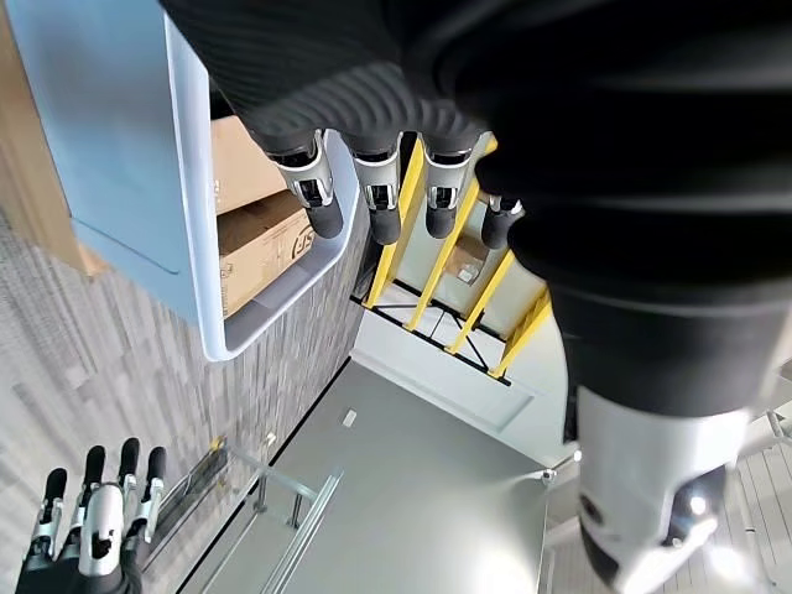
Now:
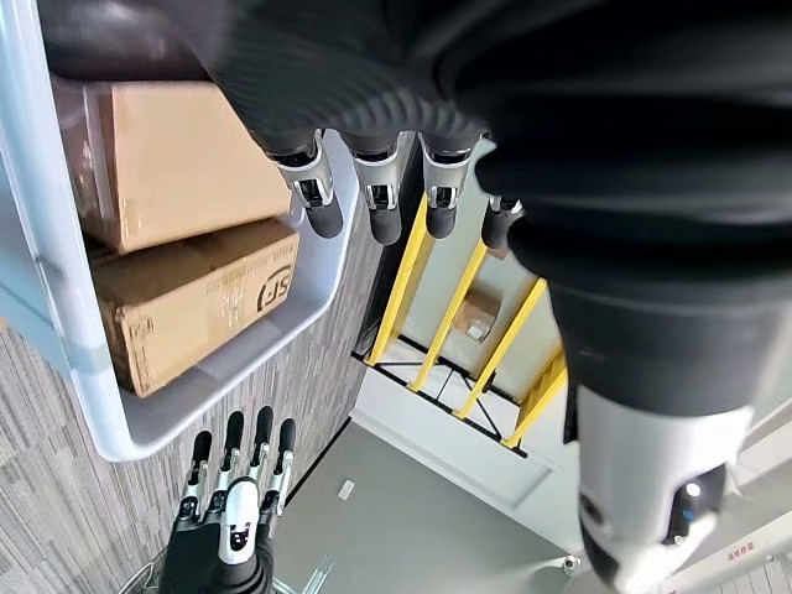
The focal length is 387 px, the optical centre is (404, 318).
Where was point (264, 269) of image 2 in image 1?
[297, 226]
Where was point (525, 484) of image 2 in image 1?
[509, 410]
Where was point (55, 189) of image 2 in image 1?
[208, 188]
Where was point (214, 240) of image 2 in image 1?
[262, 206]
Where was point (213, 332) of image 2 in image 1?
[265, 274]
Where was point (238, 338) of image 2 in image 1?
[279, 279]
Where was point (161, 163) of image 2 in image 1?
[234, 153]
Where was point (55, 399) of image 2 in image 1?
[116, 333]
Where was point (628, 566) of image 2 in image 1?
on the gripper
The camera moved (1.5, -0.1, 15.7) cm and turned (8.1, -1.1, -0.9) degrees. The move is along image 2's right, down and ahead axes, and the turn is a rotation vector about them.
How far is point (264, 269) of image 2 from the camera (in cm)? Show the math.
Same point in image 1: (297, 226)
Lens distortion: small
Without the rotation = (297, 226) rotated by (-8.1, 1.1, 0.9) degrees = (308, 281)
Parallax in x = 308 - 264 = 44 px
Pixels from centre = 308 - 404 = -96 px
Depth = (focal length * move right - pixels from centre * move ahead) / parallax = (387 * 1.5 - (-96) * 15.7) / 44 = (580.5 - (-1507.2)) / 44 = 2087.7 / 44 = 47.4 cm
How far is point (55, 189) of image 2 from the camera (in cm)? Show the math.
Same point in image 1: (208, 188)
Lens distortion: small
Without the rotation = (208, 188) rotated by (-8.1, 1.1, 0.9) degrees = (226, 245)
Parallax in x = 226 - 55 = 171 px
Pixels from centre = 226 - 404 = -178 px
Depth = (focal length * move right - pixels from centre * move ahead) / parallax = (387 * 1.5 - (-178) * 15.7) / 171 = (580.5 - (-2794.6)) / 171 = 3375.1 / 171 = 19.7 cm
